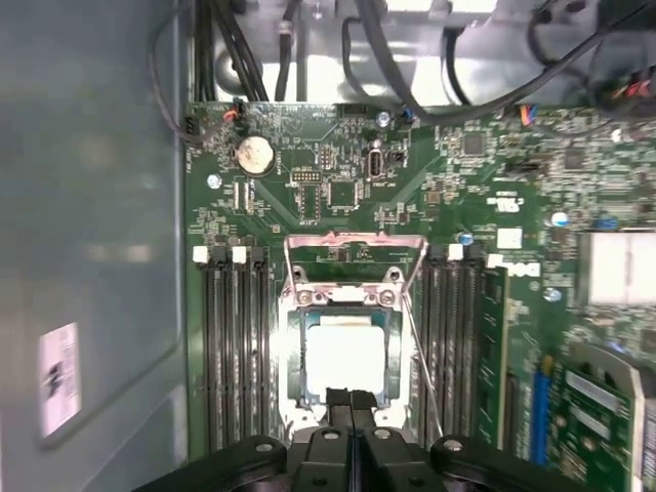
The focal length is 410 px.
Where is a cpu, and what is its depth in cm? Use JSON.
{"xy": [345, 354], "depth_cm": 23.0}
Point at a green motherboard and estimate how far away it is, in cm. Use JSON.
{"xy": [309, 185], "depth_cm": 23.2}
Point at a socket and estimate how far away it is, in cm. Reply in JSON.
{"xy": [292, 359], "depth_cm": 23.5}
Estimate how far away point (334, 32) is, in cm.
23.9
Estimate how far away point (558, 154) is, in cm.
23.3
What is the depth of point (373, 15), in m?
0.15
